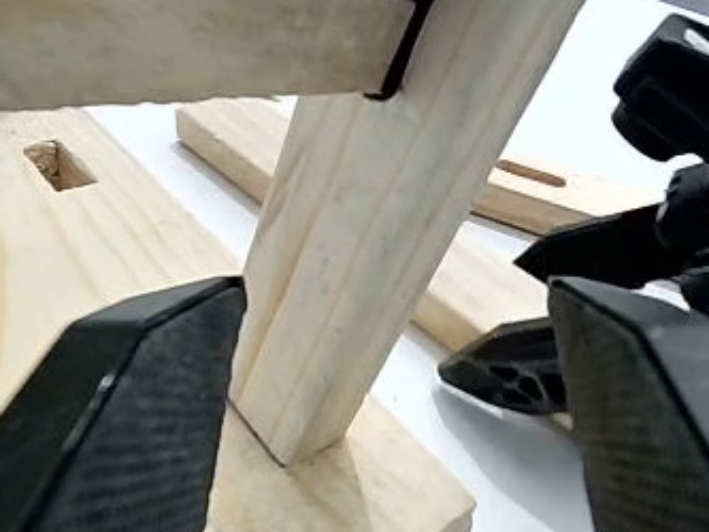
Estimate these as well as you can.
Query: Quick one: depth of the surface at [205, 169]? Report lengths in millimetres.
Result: I'd estimate 299 mm.
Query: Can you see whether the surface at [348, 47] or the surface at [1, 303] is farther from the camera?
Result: The surface at [1, 303], I'd say.
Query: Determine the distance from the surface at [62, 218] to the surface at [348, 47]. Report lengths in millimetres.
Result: Just about 161 mm.
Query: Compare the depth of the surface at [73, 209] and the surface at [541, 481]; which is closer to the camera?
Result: Should be the surface at [541, 481].
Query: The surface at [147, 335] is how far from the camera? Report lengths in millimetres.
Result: It's 73 mm away.
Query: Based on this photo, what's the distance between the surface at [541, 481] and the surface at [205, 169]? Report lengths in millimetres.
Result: About 199 mm, straight-line.
